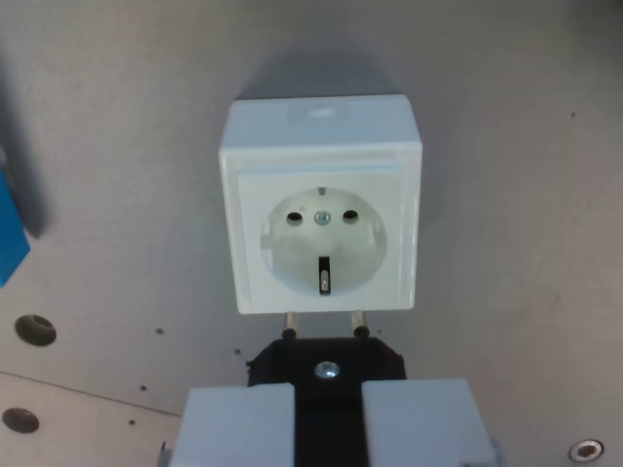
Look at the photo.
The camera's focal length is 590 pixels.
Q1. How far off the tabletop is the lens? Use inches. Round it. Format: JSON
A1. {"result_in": 8}

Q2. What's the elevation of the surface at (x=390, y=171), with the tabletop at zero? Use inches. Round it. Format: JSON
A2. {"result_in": 2}

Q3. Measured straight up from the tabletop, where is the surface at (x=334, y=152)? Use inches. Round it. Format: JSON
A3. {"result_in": 2}

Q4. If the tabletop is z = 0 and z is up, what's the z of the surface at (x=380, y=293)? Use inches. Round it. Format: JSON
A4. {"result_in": 2}

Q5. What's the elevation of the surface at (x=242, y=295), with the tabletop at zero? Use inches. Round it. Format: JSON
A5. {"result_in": 2}

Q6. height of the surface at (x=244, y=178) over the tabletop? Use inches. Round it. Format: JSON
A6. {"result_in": 2}

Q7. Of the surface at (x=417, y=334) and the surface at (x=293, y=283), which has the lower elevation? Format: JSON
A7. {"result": "surface at (x=417, y=334)"}

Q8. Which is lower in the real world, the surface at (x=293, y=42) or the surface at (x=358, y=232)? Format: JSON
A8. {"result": "surface at (x=293, y=42)"}

